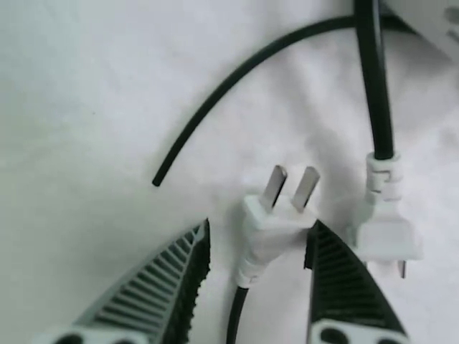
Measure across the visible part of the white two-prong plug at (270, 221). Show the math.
Physical size ~ 2.4 cm
Edges: (245, 196), (292, 243)
Size in pixels = sqrt((292 - 245)**2 + (243 - 196)**2) = 66 px
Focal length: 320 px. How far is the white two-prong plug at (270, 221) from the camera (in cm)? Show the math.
Depth = focal length * physical size / size in pixels = 320 * 2.4 / 66 = 11.6 cm
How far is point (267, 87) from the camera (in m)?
0.105
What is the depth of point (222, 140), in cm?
11.2
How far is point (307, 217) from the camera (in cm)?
11.9
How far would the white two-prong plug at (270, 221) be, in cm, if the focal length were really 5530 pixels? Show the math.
Depth = focal length * physical size / size in pixels = 5530 * 2.4 / 66 = 201.1 cm
